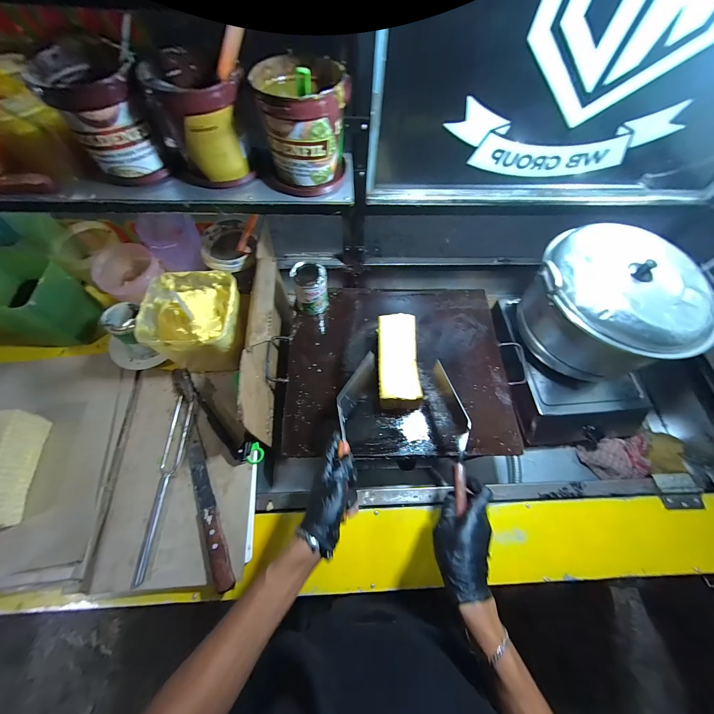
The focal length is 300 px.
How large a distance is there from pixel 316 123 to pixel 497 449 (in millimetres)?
633

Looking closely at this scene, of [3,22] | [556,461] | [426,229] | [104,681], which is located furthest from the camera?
[426,229]

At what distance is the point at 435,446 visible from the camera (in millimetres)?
608

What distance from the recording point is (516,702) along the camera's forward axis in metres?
0.313

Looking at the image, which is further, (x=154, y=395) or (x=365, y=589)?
(x=154, y=395)

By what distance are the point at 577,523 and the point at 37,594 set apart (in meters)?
0.930

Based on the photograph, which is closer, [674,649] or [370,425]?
[370,425]

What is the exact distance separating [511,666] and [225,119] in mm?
753

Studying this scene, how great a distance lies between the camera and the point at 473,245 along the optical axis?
2.070 m

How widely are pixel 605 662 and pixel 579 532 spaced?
1329 millimetres

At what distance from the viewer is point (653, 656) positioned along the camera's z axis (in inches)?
47.46

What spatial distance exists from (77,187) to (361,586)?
0.778 m

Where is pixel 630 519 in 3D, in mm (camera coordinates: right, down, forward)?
(507, 301, 556)

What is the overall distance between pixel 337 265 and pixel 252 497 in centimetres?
57.6

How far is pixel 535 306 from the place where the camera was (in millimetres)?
667

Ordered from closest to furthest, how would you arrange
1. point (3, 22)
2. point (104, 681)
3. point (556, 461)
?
point (3, 22) → point (556, 461) → point (104, 681)

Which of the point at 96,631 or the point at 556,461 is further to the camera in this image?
the point at 96,631

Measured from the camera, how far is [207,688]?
1.000ft

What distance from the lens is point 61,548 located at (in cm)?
49.1

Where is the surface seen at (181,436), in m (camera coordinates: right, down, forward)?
(-0.333, 0.150, 0.570)

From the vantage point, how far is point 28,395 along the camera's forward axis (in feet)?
1.980

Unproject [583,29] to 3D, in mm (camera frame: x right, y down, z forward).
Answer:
(326, -471, 433)

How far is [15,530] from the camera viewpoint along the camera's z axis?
49.9 cm
